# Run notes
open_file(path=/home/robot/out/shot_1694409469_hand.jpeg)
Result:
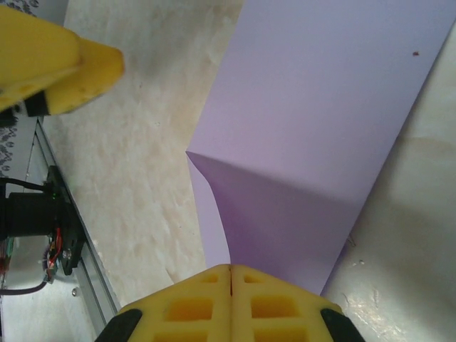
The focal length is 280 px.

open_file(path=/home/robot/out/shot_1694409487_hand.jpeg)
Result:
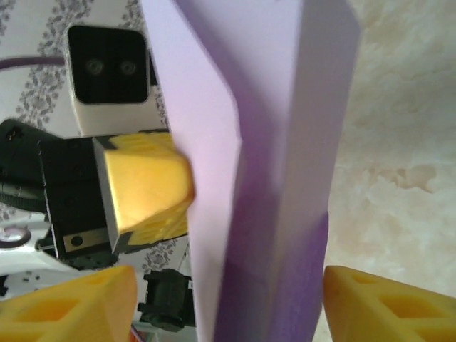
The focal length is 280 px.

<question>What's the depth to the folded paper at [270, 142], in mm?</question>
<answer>69 millimeters</answer>
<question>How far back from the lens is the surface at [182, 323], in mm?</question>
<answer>451 millimeters</answer>
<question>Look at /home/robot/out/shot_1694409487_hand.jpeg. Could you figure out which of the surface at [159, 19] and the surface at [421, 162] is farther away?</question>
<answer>the surface at [421, 162]</answer>
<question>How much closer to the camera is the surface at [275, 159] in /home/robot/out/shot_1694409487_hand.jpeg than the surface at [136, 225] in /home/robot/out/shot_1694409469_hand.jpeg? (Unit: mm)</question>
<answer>191 millimeters</answer>
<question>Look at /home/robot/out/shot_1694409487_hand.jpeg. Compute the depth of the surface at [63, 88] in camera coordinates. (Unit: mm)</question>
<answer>653 millimeters</answer>
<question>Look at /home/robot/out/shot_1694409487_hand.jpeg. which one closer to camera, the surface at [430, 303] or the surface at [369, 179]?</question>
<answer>the surface at [430, 303]</answer>
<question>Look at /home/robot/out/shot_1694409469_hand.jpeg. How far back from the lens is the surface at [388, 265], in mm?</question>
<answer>111 millimeters</answer>
